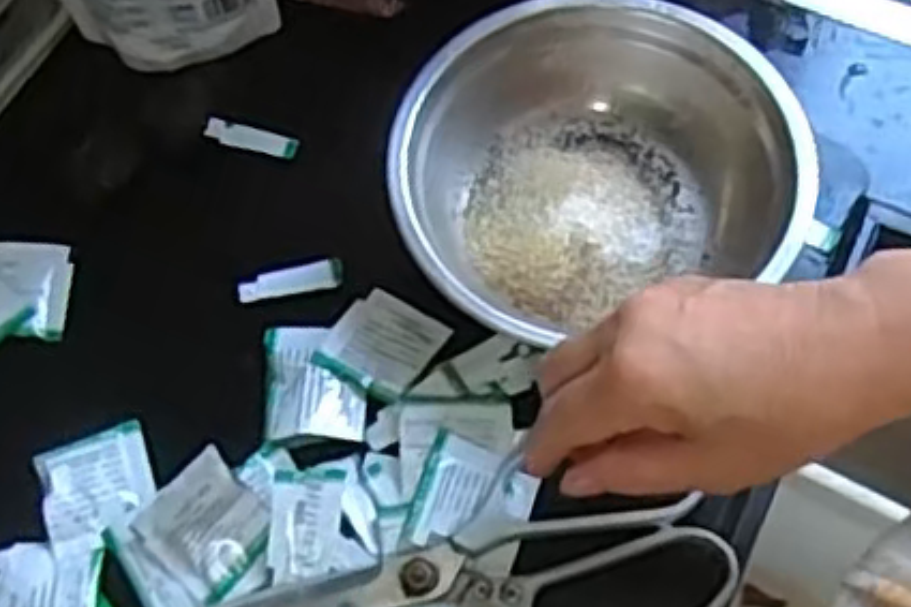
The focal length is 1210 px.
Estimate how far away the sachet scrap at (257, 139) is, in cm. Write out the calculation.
Endpoints: (204, 129), (298, 151)
Real size ~ 4.9 cm
Apparent size = sqrt((298 - 204)**2 + (151 - 129)**2) = 97 px
Distance = focal length * real size / apparent size = 1210 * 4.9 / 97 = 61.1 cm
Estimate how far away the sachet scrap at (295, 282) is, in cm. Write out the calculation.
Endpoints: (236, 292), (342, 272)
Real size ~ 5.0 cm
Apparent size = sqrt((342 - 236)**2 + (292 - 272)**2) = 108 px
Distance = focal length * real size / apparent size = 1210 * 5.0 / 108 = 56.0 cm
